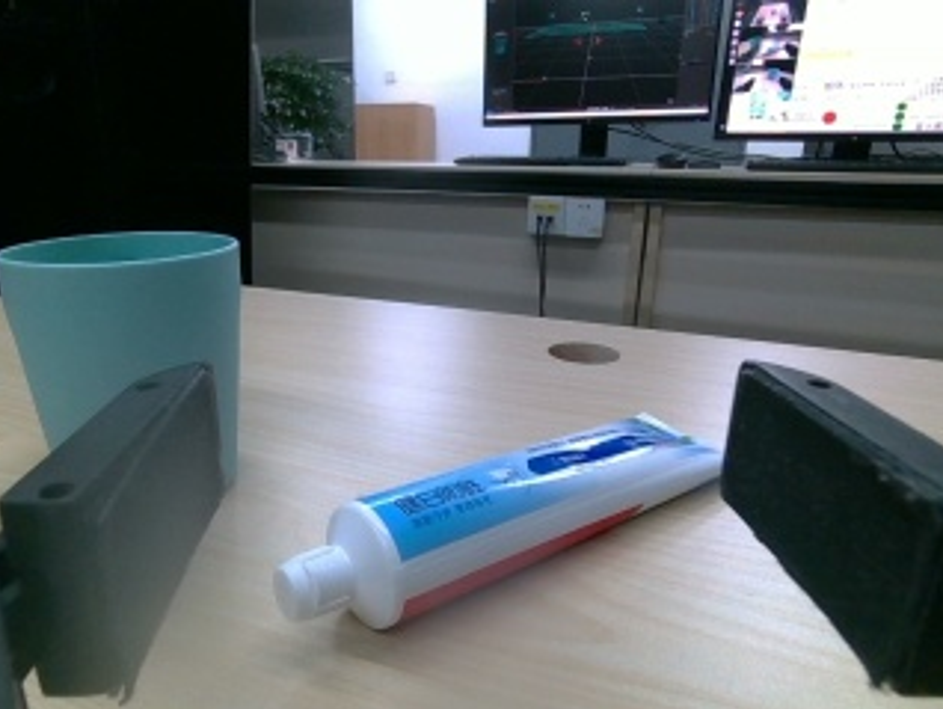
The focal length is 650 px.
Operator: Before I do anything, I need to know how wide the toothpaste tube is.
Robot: 1.4in wide.
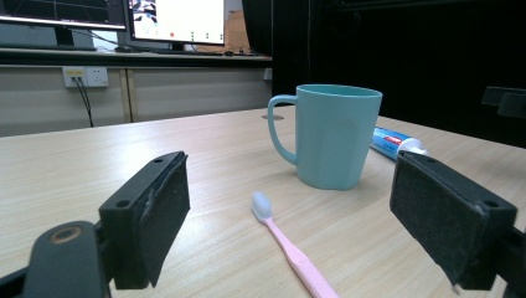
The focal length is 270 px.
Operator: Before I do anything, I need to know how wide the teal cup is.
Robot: 4.3in wide.
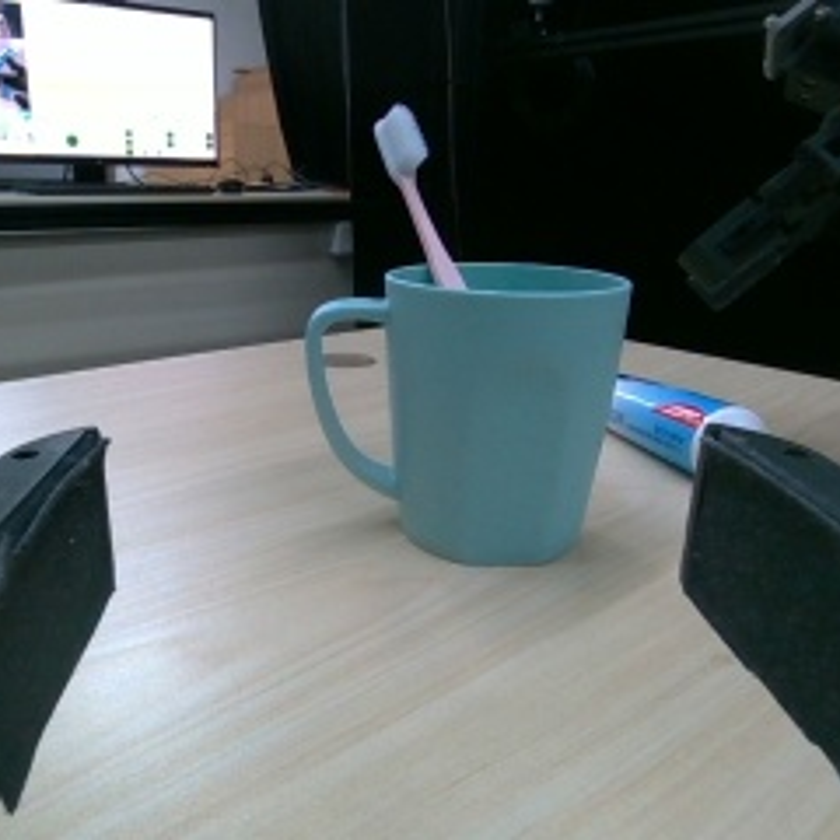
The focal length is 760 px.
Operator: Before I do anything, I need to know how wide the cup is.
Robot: 4.2in wide.
